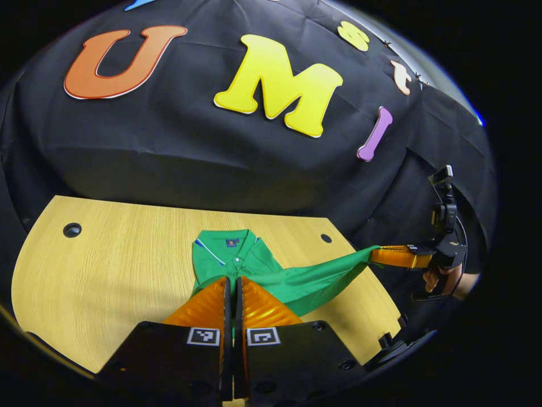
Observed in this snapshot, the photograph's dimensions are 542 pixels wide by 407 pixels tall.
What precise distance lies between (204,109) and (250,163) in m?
0.21

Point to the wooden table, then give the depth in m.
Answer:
(113, 266), 0.228 m

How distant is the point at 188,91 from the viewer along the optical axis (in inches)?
12.19

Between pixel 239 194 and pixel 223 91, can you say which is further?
pixel 239 194

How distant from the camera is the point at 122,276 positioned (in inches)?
8.77

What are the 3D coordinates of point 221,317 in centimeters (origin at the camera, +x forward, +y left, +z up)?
(7.9, 2.4, -7.2)

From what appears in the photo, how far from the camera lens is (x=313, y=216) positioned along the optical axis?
765 mm

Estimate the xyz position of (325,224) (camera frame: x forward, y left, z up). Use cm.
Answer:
(75.2, -23.7, -9.8)

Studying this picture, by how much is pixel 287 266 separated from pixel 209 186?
0.33 metres

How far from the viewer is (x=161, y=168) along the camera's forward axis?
0.39 meters

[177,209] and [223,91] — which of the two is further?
[177,209]

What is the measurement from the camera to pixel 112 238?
28.0 centimetres

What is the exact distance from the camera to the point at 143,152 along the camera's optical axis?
13.42 inches

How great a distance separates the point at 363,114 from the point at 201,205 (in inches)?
26.92

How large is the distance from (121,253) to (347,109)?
78.5 cm

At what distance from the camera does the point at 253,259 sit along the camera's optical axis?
16.26 inches

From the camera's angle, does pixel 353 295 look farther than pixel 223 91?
Yes

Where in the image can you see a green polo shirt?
[236, 254]

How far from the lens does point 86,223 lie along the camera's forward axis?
26.1cm
